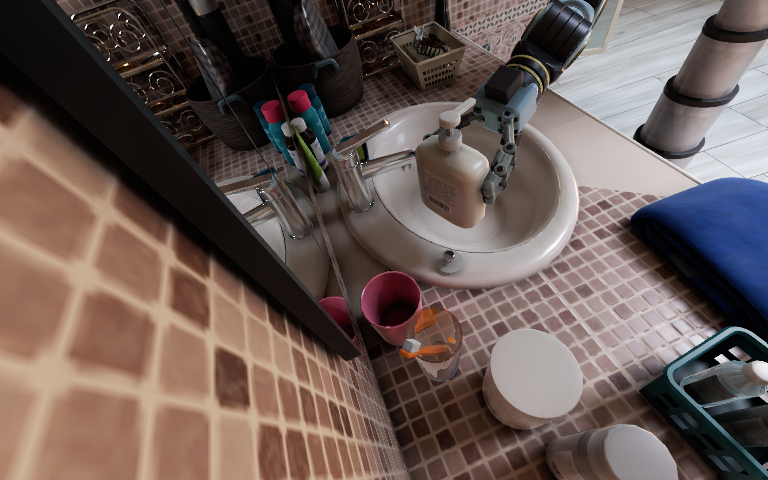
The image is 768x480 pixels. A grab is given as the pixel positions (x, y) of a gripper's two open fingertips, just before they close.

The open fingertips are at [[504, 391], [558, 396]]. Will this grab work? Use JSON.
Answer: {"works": false, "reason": "too_narrow"}

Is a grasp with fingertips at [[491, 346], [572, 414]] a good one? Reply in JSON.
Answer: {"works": true}

